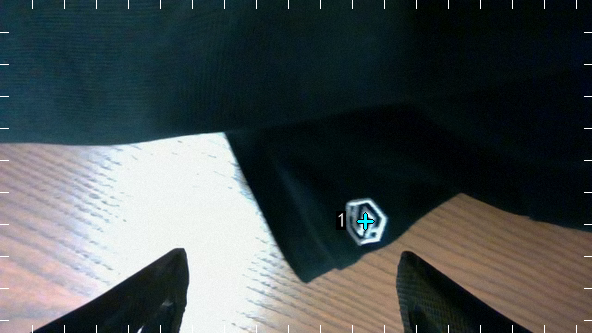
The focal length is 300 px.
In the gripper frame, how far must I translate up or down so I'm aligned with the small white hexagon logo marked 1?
A correction of 0.8 cm up.
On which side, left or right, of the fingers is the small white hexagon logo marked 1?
The answer is right.
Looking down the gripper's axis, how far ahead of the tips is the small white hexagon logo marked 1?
That'd be 1.8 cm.
